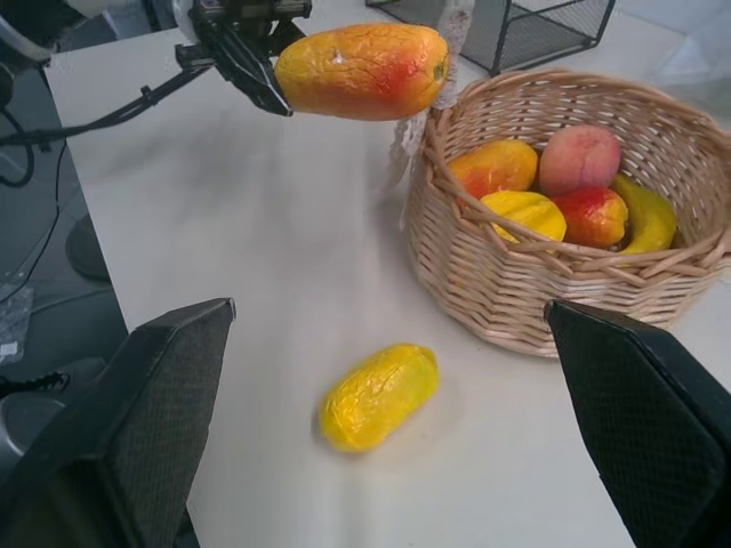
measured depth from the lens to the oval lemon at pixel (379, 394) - 24 cm
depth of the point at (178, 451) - 7 cm
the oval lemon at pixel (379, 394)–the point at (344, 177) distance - 23 cm
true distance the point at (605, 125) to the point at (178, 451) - 37 cm
